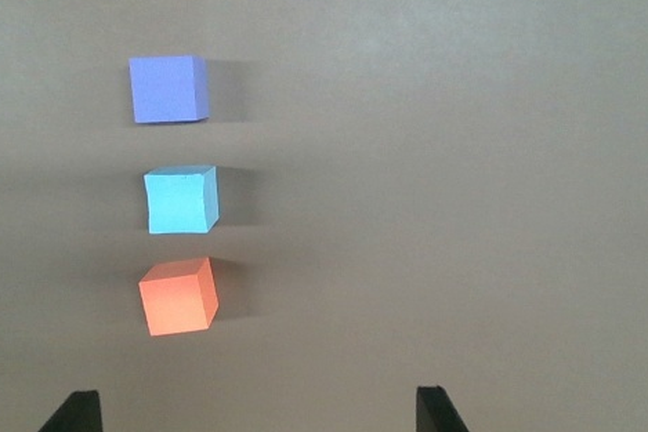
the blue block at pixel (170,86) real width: 7.0 centimeters
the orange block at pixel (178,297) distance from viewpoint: 54.2 centimeters
